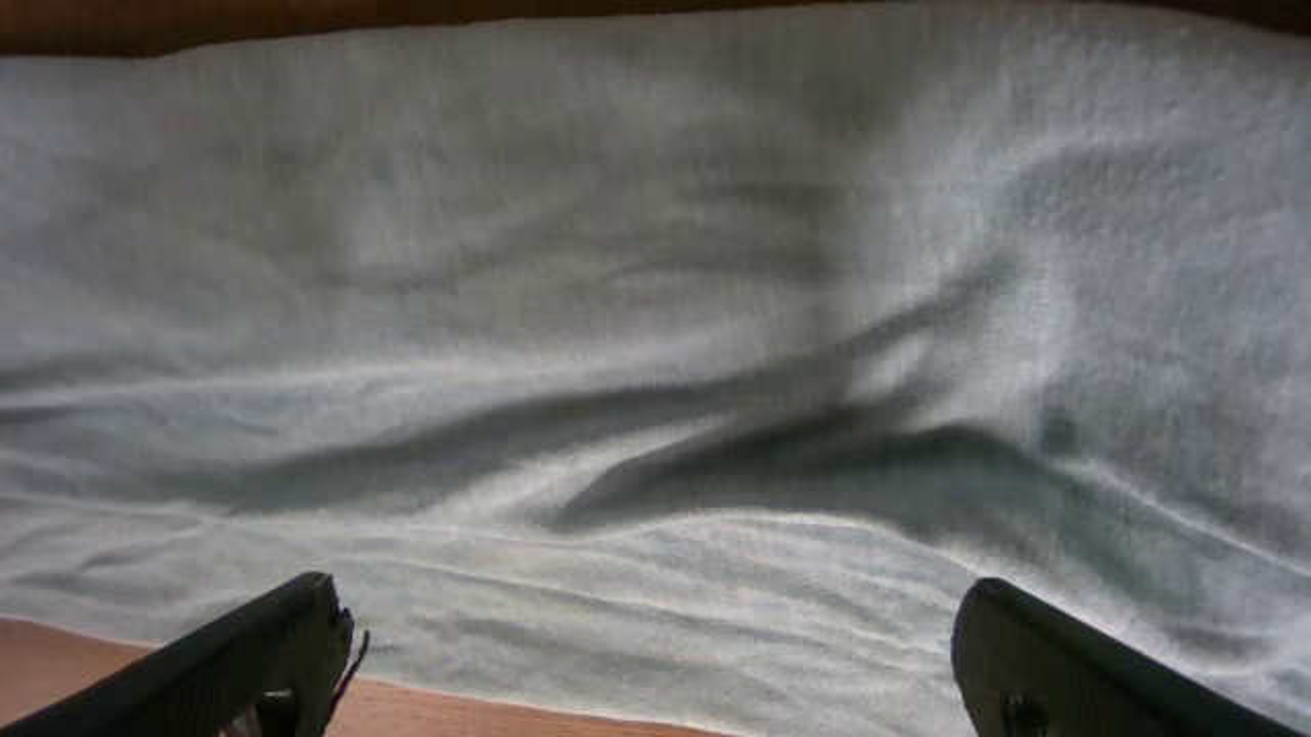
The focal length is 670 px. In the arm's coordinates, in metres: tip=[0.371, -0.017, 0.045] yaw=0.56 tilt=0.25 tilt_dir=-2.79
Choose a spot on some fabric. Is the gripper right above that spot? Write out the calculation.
Fabric: at (662, 336)
Going straight down, the gripper lands at: (712, 439)
Error right in the picture ≈ -0.011 m
Error up in the picture ≈ 0.022 m
Picture right, in the arm's axes = (cos(yaw), sin(yaw)) = (cos(0.56), sin(0.56)) = (0.847, 0.531)
Picture up, in the arm's axes = (-sin(yaw), cos(yaw)) = (-0.531, 0.847)
Move = error right × picture right + error up × picture up = -0.011 × (0.847, 0.531) + 0.022 × (-0.531, 0.847) = (-0.021, 0.013) m
Goal = tip + move = (0.371, -0.017) + (-0.021, 0.013) = (0.350, -0.004) m
Distance to move = √((-0.021)² + 0.013²) = 0.025 m
Lined up (within 0.02 m)? 0.025 ≥ 0.02, so no
